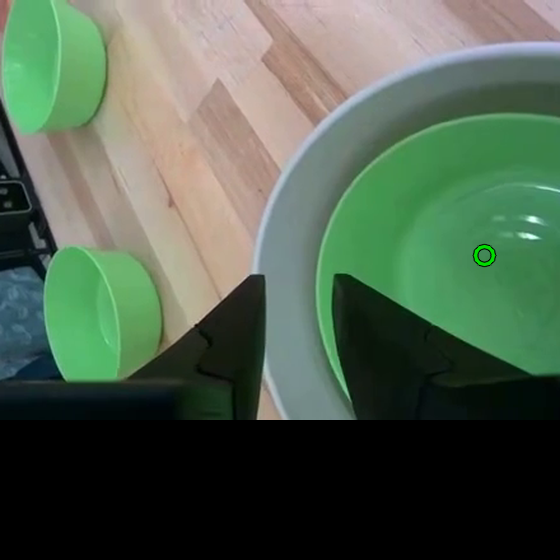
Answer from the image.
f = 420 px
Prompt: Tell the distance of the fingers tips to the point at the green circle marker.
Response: 9.5 cm

